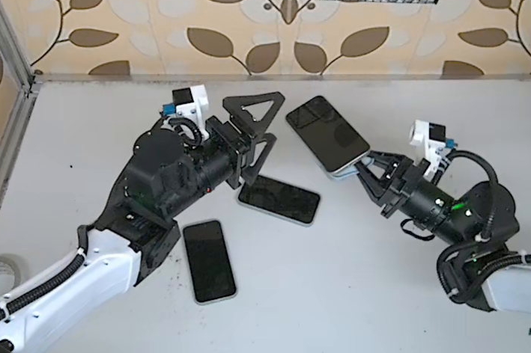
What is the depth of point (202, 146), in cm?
69.2
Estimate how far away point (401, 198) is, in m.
0.719
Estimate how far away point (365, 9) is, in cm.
112.7
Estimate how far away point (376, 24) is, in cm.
115.7
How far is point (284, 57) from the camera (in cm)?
122.6
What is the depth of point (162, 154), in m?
0.601
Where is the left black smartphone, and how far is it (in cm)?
(211, 268), 93.1 cm
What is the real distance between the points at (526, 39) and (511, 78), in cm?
9.9
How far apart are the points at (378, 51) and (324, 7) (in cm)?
16.8
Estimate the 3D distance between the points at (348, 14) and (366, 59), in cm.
13.2
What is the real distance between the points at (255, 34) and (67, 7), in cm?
38.9
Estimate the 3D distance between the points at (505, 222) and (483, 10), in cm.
61.2
